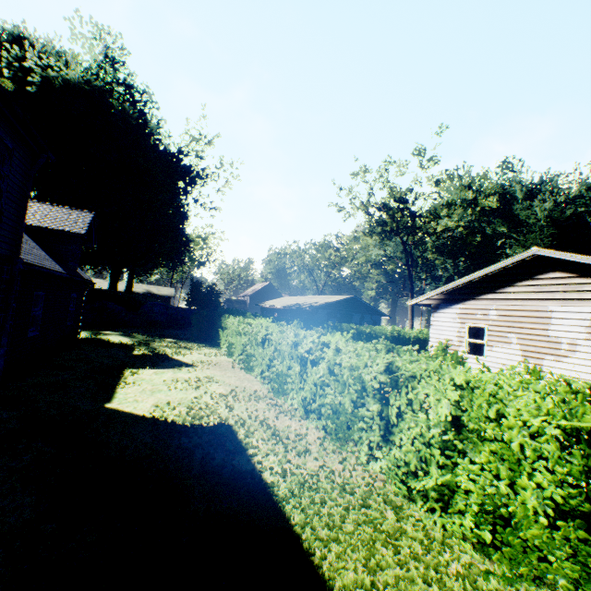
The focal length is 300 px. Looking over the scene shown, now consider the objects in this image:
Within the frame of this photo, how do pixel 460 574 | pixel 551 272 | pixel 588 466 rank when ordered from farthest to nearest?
pixel 551 272
pixel 460 574
pixel 588 466

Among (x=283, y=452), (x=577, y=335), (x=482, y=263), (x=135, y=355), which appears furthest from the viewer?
(x=482, y=263)

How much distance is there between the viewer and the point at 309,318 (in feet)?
119

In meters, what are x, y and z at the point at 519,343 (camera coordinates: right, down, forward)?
(9.34, 2.02, 12.32)

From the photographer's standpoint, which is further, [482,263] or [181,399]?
[482,263]

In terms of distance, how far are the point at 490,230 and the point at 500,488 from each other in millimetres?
65907

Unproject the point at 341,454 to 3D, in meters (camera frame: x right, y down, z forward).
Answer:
(0.96, 3.36, 6.24)

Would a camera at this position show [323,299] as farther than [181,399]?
Yes

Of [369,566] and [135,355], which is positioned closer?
[369,566]

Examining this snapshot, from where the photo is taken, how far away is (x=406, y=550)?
12.4 feet

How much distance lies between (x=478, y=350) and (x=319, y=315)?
19588 millimetres

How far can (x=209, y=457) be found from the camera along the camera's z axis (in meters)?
5.42

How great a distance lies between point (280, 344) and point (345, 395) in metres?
3.96

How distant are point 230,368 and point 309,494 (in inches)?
379

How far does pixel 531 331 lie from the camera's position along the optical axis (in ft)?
39.3

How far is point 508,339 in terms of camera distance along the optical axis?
12.7 metres

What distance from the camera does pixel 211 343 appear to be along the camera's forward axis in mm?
20844

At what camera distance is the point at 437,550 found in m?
3.81

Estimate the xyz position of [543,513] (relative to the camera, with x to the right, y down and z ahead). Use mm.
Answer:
(2968, 2614, 3537)

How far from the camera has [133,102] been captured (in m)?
33.1

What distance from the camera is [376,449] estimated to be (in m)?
6.71

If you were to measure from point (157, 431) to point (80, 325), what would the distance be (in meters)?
14.8

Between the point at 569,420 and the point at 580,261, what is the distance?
31.9 ft
